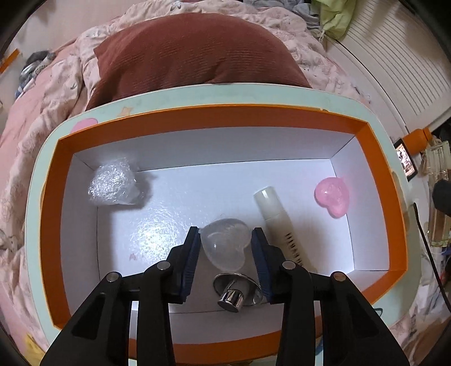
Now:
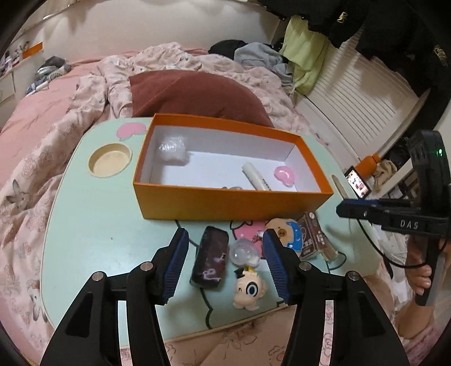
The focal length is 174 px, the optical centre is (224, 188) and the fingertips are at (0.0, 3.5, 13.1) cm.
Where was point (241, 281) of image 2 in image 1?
out of view
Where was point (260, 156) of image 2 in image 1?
[290, 151]
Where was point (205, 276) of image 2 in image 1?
out of view
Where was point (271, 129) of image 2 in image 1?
[314, 110]
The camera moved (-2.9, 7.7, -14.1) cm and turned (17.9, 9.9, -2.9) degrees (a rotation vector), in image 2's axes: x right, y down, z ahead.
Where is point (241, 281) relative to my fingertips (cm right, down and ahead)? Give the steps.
In image 1: out of view, so can't triangulate
Depth ≈ 14.9 cm
Right of the camera ≈ 1.7 cm
Down from the camera ≈ 8.9 cm
From the fingertips = (right, down, depth) − fingertips = (1.7, 8.9, 14.9) − (0.0, 3.5, 13.1) = (1.7, 5.4, 1.8) cm
Between the fingers? no
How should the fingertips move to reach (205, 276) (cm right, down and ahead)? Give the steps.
In image 1: out of view, so can't triangulate
Depth ≈ 13.4 cm
Right of the camera ≈ -1.6 cm
Down from the camera ≈ 7.5 cm
From the fingertips = (right, down, depth) − fingertips = (-1.6, 7.5, 13.4) − (0.0, 3.5, 13.1) = (-1.6, 4.0, 0.3) cm
Between the fingers? no
